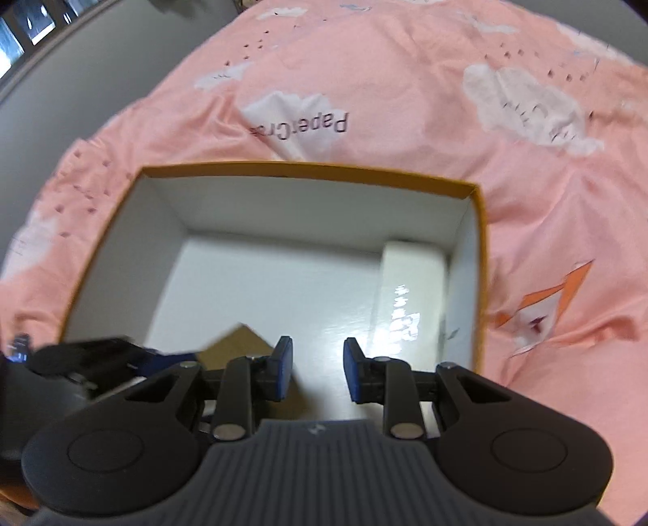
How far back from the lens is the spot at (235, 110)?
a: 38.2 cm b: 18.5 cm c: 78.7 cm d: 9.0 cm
a
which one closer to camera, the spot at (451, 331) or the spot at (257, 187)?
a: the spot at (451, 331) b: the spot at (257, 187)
a
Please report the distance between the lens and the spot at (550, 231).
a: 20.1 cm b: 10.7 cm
a
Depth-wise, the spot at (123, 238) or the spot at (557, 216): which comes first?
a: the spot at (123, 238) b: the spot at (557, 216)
b
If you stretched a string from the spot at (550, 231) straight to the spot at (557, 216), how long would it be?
1.8 cm
